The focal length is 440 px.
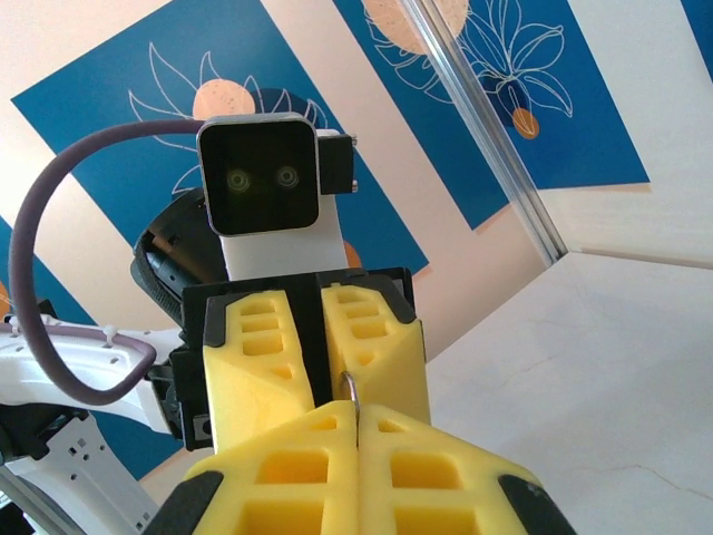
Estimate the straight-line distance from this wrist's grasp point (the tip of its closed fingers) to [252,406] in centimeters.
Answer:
2.6

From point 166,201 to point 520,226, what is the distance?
67.3cm

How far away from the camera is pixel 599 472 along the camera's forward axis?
1.427 feet

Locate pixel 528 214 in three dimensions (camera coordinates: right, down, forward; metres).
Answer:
(0.348, -0.106, 0.870)

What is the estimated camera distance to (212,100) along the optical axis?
2.399ft

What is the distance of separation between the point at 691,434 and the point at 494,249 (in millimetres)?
508

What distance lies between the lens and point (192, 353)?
0.159 m

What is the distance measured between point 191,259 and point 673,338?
55.9 centimetres

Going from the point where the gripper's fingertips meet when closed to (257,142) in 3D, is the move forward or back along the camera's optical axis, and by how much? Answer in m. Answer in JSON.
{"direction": "forward", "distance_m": 0.067}

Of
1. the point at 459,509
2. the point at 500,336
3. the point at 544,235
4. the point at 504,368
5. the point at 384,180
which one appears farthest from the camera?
the point at 544,235

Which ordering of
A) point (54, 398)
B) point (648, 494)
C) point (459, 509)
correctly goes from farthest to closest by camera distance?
point (648, 494) > point (54, 398) > point (459, 509)

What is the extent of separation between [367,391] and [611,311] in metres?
0.646

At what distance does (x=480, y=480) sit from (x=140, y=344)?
1.048 ft

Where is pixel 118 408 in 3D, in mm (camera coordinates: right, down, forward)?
(-168, 100, 309)

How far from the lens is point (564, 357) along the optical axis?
1.988 feet

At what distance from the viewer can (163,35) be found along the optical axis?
70.2 cm

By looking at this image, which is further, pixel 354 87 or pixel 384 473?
pixel 354 87

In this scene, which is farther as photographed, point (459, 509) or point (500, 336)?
point (500, 336)

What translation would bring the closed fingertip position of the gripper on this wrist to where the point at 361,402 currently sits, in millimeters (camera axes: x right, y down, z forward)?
(0, -4, 3)

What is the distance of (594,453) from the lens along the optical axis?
457 mm

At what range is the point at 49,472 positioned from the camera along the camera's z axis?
392 mm

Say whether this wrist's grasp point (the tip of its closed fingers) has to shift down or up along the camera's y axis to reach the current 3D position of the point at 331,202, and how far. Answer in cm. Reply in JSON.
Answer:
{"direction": "up", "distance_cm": 6.1}

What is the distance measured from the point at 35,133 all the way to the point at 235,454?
2.662ft

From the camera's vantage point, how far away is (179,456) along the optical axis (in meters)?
0.784

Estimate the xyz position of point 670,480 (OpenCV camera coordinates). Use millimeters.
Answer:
(285, 192, 391)

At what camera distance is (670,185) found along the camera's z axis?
57.9 centimetres

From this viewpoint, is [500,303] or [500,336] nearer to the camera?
[500,336]
